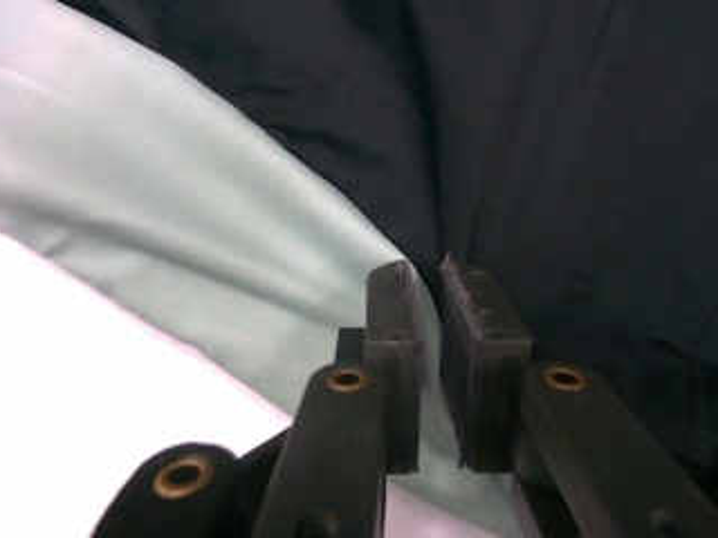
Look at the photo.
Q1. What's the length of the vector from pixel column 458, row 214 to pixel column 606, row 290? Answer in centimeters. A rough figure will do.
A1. 4

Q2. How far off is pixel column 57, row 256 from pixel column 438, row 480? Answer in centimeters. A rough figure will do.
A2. 9

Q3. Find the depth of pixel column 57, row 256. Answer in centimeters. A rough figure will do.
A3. 10

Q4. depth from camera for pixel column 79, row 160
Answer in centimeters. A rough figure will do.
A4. 10

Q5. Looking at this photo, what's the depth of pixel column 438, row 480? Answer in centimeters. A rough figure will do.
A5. 9

